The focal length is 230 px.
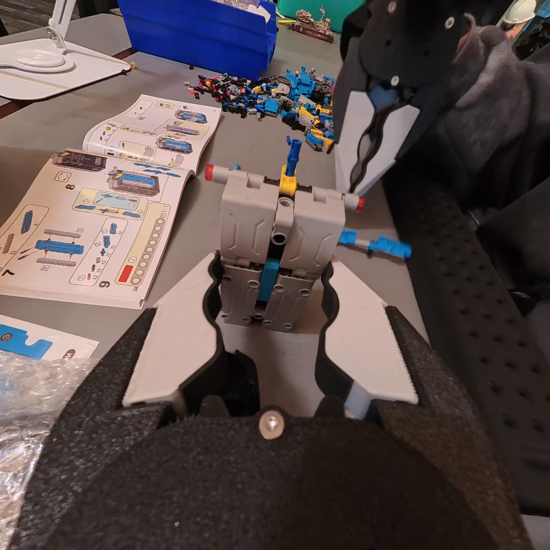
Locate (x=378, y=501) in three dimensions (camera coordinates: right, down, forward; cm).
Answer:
(1.8, 4.0, 4.1)

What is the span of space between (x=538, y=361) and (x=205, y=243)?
0.311 meters

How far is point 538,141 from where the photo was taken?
0.959ft

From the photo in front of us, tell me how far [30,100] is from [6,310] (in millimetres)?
328

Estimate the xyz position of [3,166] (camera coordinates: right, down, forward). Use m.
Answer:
(-0.274, -0.109, 0.233)

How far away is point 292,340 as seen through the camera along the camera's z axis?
0.187m

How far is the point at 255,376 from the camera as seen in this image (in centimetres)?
16.1

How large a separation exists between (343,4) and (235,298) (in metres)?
1.578

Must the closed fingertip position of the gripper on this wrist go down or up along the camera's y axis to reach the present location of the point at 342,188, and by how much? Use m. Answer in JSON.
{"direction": "up", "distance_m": 0.076}

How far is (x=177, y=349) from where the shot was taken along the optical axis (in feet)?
0.240

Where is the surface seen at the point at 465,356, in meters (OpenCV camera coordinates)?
(0.153, 0.066, 0.186)

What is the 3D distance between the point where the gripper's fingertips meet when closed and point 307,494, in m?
0.124

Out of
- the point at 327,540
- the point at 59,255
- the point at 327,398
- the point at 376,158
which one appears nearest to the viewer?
the point at 327,540

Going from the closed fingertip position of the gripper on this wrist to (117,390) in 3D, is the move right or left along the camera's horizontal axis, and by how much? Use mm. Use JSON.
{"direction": "left", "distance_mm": 42}

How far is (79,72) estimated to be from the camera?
37.2 cm

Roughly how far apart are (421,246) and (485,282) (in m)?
0.070

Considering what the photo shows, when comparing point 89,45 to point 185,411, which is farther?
point 89,45

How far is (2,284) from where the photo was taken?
16.7cm

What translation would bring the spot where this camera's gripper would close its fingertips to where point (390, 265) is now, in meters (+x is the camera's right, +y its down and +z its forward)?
(0.129, 0.004, 0.105)

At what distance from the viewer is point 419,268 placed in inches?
9.77

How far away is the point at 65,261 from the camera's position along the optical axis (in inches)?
7.27

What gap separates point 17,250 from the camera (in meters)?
0.182

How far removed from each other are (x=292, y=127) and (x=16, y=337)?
445 millimetres

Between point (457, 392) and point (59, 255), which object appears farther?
point (59, 255)

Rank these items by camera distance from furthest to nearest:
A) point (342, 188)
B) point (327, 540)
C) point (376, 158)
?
1. point (342, 188)
2. point (376, 158)
3. point (327, 540)

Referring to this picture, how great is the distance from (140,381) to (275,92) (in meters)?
0.579

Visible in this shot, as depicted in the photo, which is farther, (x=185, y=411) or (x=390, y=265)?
(x=390, y=265)
